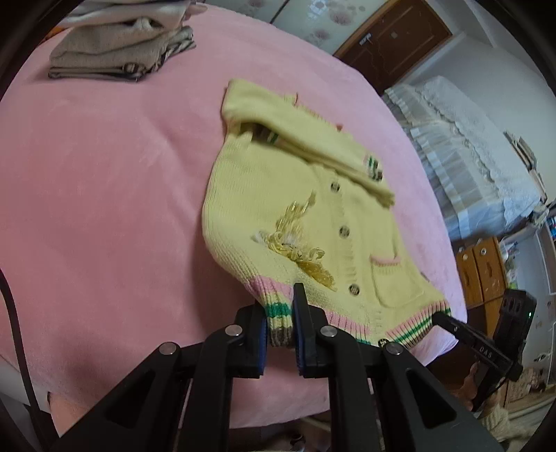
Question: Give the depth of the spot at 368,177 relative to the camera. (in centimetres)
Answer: I'd estimate 32.3 cm.

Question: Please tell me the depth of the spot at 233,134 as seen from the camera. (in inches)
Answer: 8.9 in from the camera.

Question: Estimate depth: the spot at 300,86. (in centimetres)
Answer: Approximately 42.1 cm.

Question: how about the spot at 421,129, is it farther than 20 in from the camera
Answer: yes

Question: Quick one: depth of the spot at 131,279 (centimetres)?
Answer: 12.9 cm from the camera.

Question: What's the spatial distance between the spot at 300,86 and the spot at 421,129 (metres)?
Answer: The distance is about 1.286 m.

